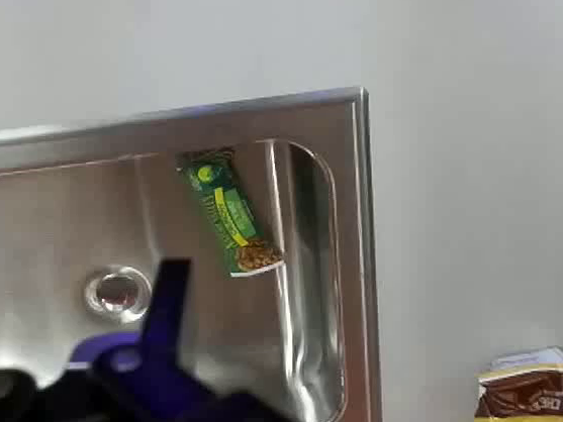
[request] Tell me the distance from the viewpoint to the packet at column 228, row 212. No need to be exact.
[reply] About 71 cm.
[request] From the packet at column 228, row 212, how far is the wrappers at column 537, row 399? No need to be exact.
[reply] About 34 cm.
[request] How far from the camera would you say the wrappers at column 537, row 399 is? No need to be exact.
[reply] The wrappers at column 537, row 399 sits about 71 cm away.
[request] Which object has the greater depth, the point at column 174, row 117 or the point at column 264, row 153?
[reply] The point at column 264, row 153 is farther.
